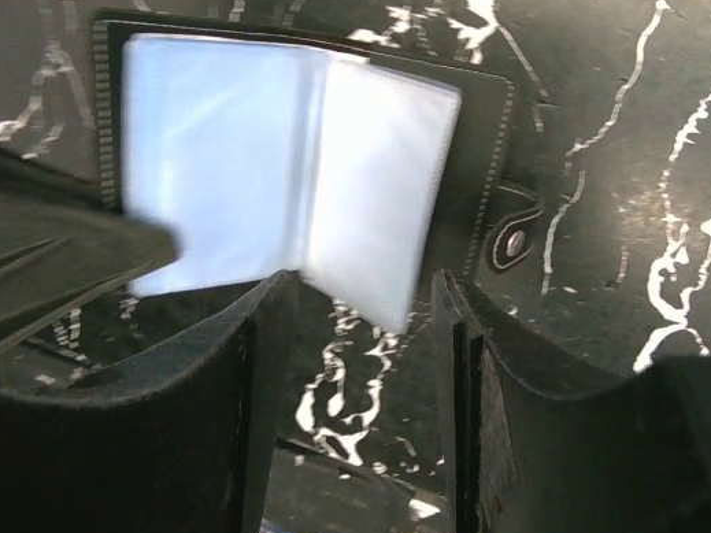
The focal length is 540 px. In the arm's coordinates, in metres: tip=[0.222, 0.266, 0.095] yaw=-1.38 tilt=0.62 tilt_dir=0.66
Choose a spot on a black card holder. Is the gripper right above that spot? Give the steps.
Black card holder: pixel (484, 210)
Going straight down, the gripper lands at: (407, 225)
Gap right in the picture ≈ 0.025 m
Gap up in the picture ≈ 0.000 m
Picture right, in the arm's axes = (cos(yaw), sin(yaw)) = (cos(-1.38), sin(-1.38)) = (0.190, -0.982)
Picture up, in the arm's axes = (-sin(yaw), cos(yaw)) = (0.982, 0.190)
Move = gap right × picture right + gap up × picture up = 0.025 × (0.190, -0.982) + 0.000 × (0.982, 0.190) = (0.005, -0.025) m
Target = tip + move = (0.222, 0.266) + (0.005, -0.025) = (0.227, 0.241) m
Length of the move = √(0.005² + (-0.025)²) = 0.025 m
Lined up (within 0.02 m)? 0.025 ≥ 0.02, so no
